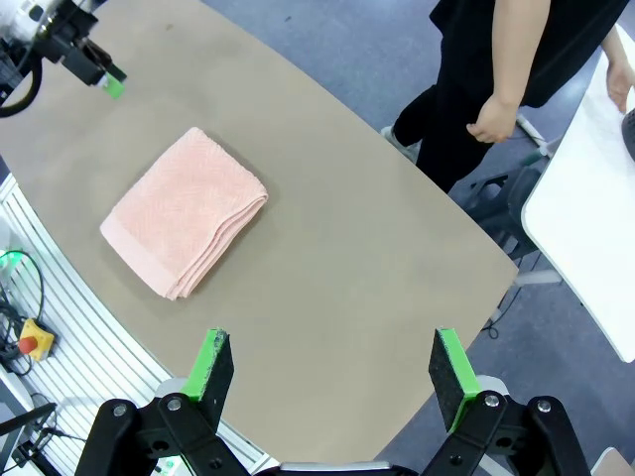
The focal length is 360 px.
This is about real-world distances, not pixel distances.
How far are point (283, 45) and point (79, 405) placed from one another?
5.843ft

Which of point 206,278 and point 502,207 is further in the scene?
point 502,207

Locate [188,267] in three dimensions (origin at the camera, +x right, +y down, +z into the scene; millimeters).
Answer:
(-214, 38, 564)

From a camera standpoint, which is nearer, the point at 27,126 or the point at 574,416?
the point at 27,126

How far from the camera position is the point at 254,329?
61.6cm

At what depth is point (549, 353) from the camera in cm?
164.4

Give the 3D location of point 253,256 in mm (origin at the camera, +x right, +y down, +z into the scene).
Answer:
(-116, 22, 633)

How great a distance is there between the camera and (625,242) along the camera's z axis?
28.77 inches

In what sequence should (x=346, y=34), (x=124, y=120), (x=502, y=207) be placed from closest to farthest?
(x=124, y=120) < (x=502, y=207) < (x=346, y=34)

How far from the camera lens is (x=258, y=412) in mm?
596

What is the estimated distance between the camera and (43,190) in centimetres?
60.6

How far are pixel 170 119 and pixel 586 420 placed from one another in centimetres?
260.0

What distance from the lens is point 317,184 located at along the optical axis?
662mm

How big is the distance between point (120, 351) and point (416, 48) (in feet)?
6.417

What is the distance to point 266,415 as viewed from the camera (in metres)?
0.597

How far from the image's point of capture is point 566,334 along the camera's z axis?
65.64 inches

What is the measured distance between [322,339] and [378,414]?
181mm

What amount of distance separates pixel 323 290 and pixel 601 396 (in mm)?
2260

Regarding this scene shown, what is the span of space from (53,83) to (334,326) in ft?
2.817

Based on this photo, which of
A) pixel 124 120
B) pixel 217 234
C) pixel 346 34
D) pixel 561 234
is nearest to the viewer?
pixel 217 234

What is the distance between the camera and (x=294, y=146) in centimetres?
66.8

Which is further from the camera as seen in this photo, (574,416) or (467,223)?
(574,416)

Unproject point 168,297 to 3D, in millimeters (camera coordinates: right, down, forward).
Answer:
(-250, 89, 560)
